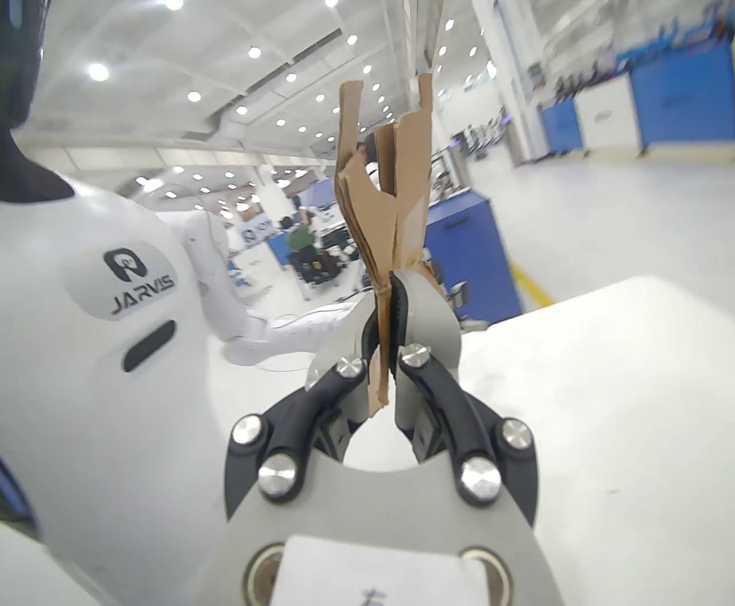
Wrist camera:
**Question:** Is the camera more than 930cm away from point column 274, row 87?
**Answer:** no

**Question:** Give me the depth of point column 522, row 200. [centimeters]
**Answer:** about 399.4cm

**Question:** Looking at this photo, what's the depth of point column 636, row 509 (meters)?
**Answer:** about 0.335m

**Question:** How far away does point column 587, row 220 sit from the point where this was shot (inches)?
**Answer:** about 102.3in

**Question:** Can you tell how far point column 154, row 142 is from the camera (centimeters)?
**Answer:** about 457.3cm

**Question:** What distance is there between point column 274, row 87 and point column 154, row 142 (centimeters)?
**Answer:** about 245.9cm

